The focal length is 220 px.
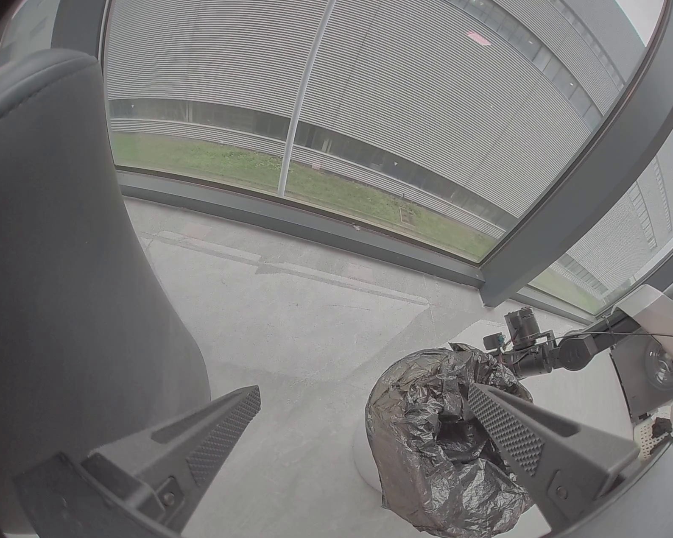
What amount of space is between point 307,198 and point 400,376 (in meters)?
0.538

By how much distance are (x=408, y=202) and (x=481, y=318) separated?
45.8 centimetres

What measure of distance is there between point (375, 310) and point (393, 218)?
288mm

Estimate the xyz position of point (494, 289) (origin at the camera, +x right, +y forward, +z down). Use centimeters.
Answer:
(54.7, 64.6, 6.9)

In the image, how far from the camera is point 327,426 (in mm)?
345

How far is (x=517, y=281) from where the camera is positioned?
564mm

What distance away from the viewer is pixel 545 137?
0.372 metres

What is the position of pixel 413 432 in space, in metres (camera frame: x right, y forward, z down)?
(0.067, 0.164, 0.151)

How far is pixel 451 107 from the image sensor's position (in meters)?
0.389

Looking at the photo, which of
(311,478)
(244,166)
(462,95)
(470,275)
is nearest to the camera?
(311,478)

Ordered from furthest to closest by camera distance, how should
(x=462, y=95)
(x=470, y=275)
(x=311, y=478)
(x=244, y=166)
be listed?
(x=470, y=275), (x=244, y=166), (x=462, y=95), (x=311, y=478)

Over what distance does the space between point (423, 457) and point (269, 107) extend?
657 millimetres

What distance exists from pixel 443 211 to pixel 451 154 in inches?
7.06

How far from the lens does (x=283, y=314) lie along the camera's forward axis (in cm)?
46.7

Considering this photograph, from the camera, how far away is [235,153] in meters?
0.525

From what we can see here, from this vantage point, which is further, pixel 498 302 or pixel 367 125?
pixel 498 302

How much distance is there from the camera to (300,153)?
20.51 inches

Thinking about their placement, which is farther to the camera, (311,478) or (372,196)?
(372,196)

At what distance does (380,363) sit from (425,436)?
0.299 m

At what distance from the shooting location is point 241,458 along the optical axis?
273 mm

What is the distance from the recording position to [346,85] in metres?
0.391

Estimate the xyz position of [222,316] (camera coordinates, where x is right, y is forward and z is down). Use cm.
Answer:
(-23.4, 42.3, 9.4)
